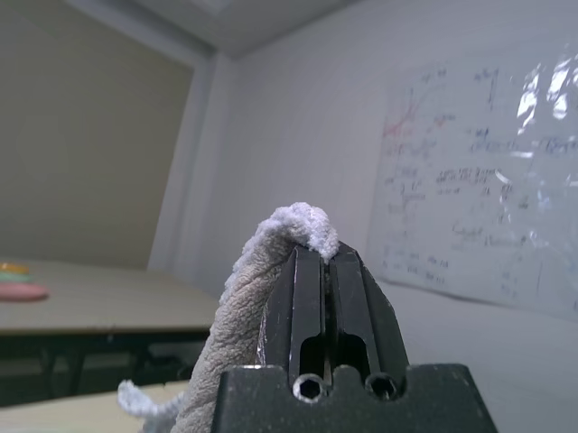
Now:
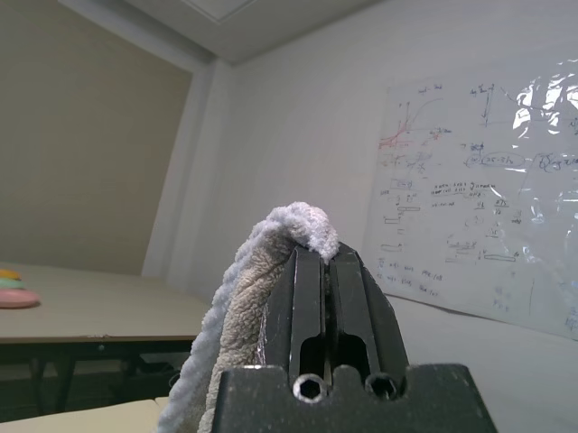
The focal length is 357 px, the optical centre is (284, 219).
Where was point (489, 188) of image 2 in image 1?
[495, 173]
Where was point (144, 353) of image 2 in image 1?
[152, 344]
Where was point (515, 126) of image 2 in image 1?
[521, 111]
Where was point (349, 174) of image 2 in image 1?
[353, 164]
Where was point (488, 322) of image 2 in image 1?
[495, 308]
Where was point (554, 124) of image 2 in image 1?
[560, 107]
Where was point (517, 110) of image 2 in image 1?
[522, 94]
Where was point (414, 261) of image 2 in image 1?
[419, 248]
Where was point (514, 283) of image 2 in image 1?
[521, 268]
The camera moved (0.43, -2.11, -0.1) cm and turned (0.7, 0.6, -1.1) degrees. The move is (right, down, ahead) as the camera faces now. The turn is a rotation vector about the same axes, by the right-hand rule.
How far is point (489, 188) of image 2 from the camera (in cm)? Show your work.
In image 1: (495, 173)
Lens distortion: small
Without the rotation = (495, 173) rotated by (-0.7, -0.6, 1.1) degrees = (490, 182)
Shift in y = 182 - 188 = -6 px, too small to triangulate
Depth ≈ 128.4 cm
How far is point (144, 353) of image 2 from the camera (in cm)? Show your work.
In image 1: (152, 344)
Lens distortion: small
Without the rotation = (152, 344) rotated by (-0.7, -0.6, 1.1) degrees = (145, 347)
Shift in y = 347 - 353 = -6 px, too small to triangulate
Depth ≈ 119.7 cm
